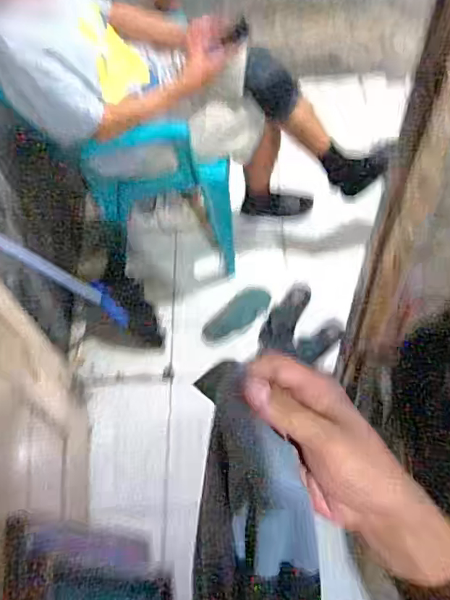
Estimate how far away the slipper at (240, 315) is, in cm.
177.0
